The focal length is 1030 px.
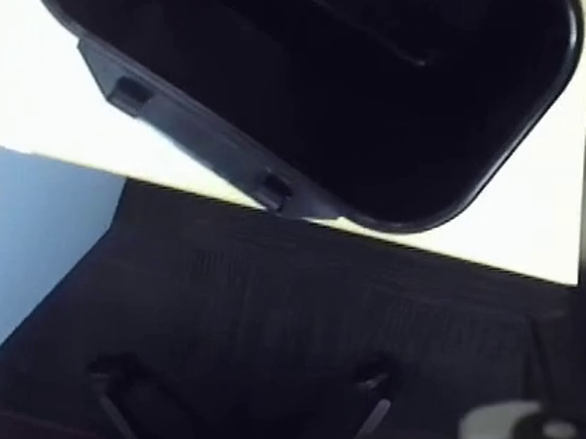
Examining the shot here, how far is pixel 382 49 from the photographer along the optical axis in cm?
53.1

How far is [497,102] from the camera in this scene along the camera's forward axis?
0.424m

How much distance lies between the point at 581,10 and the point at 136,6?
17.8 cm

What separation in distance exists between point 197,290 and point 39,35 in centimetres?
93.6

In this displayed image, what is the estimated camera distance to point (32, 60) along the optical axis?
0.588m

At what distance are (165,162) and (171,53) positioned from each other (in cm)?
18.5

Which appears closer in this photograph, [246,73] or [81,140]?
[246,73]

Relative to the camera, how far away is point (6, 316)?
113.6cm

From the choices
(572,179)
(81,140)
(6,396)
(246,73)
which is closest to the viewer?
(246,73)

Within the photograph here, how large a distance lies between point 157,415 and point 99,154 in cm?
100.6

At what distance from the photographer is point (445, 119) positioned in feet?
1.535

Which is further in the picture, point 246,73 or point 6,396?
point 6,396

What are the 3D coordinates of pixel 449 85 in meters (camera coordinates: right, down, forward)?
(0.077, -0.066, 0.502)

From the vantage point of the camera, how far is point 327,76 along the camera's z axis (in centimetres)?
48.1

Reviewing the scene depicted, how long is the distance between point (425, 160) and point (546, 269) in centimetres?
17.0

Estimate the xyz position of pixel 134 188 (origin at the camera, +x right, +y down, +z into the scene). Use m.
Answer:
(-0.207, -0.041, 1.446)

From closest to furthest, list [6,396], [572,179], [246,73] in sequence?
[246,73], [572,179], [6,396]

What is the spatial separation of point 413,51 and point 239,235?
93.1 cm

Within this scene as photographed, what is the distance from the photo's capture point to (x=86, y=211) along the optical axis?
127.5 centimetres

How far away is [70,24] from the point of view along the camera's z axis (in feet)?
1.298

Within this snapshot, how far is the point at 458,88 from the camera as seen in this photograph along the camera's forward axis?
1.617 ft

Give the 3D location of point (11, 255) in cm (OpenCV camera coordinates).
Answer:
(-26.6, 3.6, 105.2)
